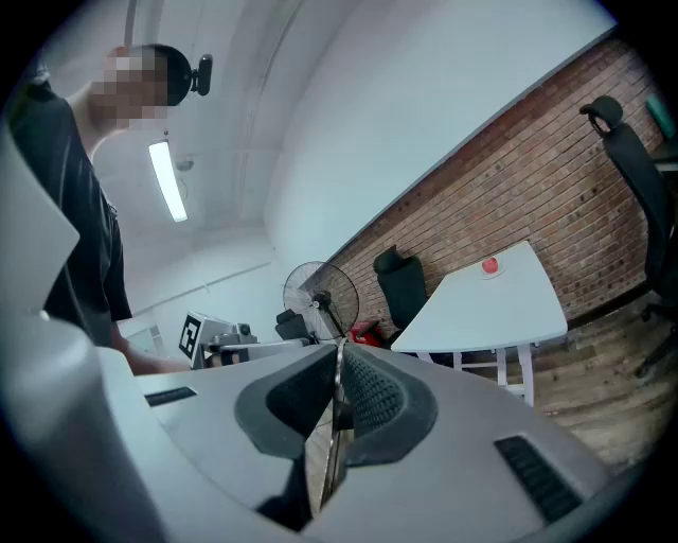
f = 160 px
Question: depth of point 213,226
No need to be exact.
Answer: I'd estimate 257 centimetres.

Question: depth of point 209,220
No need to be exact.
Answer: I'd estimate 238 centimetres.

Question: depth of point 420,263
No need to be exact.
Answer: I'd estimate 109 centimetres.

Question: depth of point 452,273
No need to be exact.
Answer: I'd estimate 105 centimetres.

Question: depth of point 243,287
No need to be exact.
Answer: I'd estimate 261 centimetres.

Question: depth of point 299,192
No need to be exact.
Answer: I'd estimate 191 centimetres.

